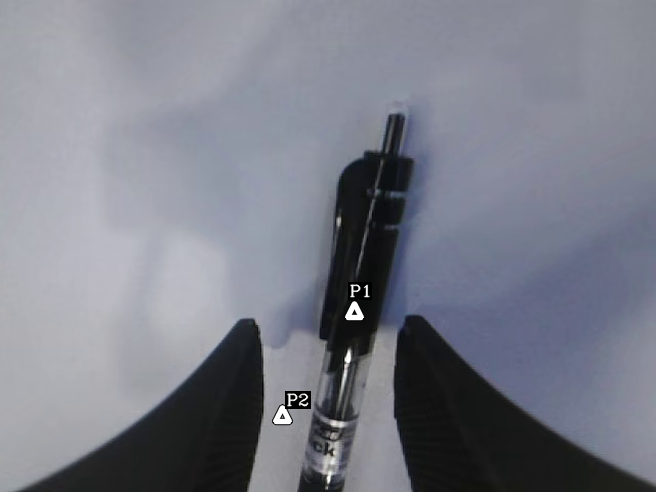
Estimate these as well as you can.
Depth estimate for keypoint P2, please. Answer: Roughly 13.8 centimetres.
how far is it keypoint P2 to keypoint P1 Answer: Roughly 4.2 centimetres.
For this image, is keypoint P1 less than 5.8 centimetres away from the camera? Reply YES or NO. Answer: NO.
